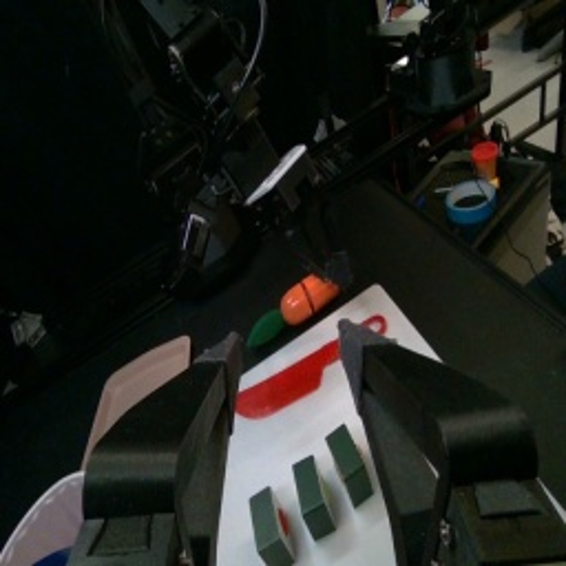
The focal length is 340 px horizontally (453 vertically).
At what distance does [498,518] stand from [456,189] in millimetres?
688

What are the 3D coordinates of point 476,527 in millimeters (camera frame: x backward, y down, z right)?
(-65, 35, 38)

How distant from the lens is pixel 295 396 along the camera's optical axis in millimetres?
358

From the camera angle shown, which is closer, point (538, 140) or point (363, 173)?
point (363, 173)

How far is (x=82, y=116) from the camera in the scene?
0.634 meters

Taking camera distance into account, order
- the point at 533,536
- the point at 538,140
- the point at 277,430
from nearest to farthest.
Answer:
the point at 533,536 < the point at 277,430 < the point at 538,140

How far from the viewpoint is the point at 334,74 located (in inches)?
25.86

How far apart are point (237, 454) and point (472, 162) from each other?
0.627 m

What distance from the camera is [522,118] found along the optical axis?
1.218m

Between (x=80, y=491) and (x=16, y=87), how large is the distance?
1.915 ft

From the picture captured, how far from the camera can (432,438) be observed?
7.7cm

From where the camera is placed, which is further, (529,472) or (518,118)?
(518,118)

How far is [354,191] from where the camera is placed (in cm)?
56.1

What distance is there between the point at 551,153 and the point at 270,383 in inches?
45.63

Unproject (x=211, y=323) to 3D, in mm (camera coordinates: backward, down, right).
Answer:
(-493, 37, -104)

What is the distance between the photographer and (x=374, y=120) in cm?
68.4

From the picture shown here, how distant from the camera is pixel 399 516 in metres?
0.100

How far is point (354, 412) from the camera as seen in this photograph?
12.73 inches

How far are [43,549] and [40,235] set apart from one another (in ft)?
1.814

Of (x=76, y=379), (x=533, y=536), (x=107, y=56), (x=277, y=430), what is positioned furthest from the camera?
(x=107, y=56)

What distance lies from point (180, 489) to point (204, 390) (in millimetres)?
26

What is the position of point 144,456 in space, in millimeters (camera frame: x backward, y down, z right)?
(-71, 26, -29)

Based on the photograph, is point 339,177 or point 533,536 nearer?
point 533,536
